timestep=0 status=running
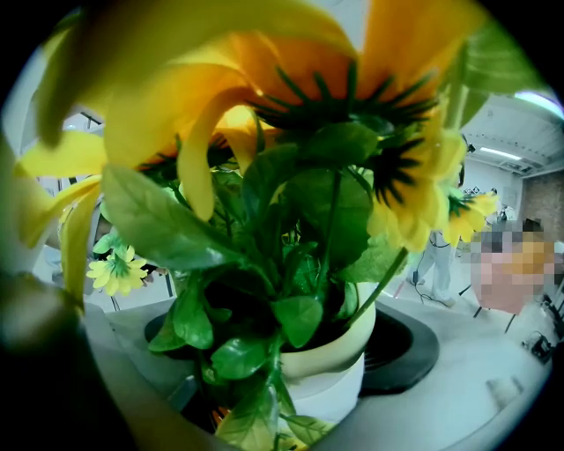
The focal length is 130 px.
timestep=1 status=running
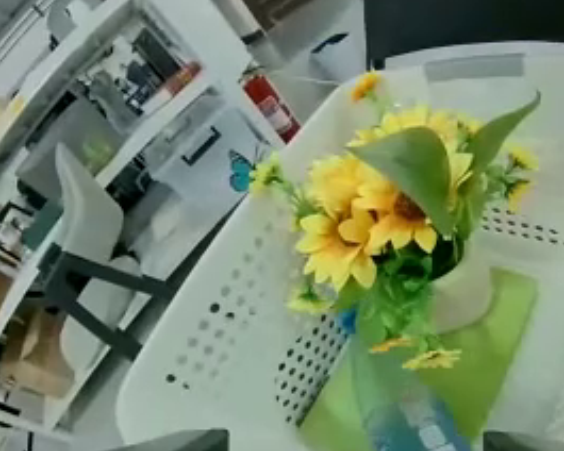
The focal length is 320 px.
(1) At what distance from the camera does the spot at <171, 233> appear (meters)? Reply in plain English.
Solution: 1.523 meters.
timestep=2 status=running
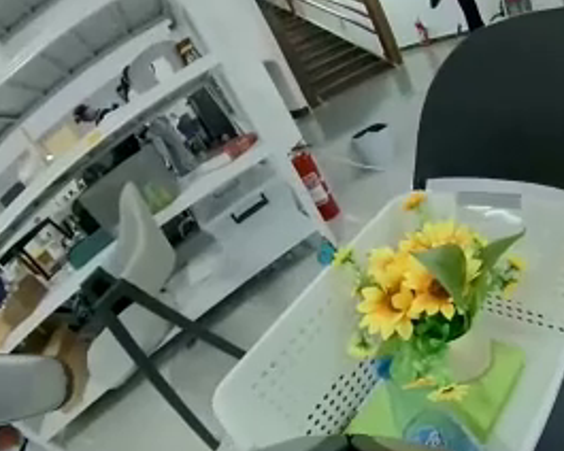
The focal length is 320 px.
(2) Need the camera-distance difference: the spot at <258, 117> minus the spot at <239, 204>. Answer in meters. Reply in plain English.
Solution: 0.335 meters farther.
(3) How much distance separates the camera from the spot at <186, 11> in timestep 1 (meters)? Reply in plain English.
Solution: 1.392 meters from the camera.
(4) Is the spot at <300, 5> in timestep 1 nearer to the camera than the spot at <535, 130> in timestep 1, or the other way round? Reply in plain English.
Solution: It looks like the spot at <535, 130> in timestep 1 is nearer.
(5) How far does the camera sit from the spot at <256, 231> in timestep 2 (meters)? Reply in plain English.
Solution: That's 1.447 meters.
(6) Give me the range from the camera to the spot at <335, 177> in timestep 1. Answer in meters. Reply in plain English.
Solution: Estimated at 0.241 meters.
